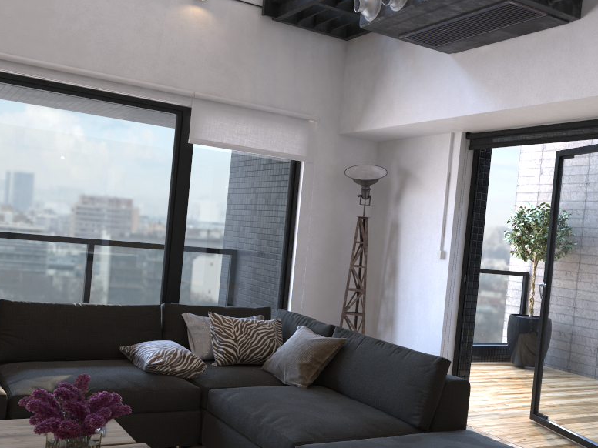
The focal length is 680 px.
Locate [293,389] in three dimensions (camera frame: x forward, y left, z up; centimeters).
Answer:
(366, 3, -90)

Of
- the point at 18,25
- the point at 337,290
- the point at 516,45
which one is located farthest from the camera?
the point at 337,290

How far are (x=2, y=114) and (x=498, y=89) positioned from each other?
3.05 meters

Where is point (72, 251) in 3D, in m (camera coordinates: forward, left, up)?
(4.58, 1.51, -0.18)

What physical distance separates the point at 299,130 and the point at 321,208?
25.3 inches

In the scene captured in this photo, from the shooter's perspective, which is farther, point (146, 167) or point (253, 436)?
point (146, 167)

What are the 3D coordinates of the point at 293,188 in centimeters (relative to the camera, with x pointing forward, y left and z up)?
(538, 4, 27)

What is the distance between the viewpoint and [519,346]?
7465 millimetres

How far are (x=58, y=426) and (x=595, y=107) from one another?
309cm

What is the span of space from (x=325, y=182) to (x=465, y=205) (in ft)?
3.78

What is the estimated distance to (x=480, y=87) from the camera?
416 centimetres

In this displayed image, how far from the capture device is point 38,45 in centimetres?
437

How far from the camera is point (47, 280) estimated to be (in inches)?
178

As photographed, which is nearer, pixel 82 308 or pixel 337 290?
pixel 82 308

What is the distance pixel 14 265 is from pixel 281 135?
6.90ft

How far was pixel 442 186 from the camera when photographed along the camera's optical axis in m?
4.95

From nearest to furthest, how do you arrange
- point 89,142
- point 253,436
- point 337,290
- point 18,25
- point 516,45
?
point 253,436, point 516,45, point 18,25, point 89,142, point 337,290

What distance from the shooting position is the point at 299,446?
2.81 m

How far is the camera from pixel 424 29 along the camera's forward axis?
3.96m

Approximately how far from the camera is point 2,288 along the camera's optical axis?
4375 millimetres

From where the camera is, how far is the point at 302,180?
5.34 meters

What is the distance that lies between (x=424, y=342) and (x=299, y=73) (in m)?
2.25

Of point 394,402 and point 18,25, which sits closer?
point 394,402
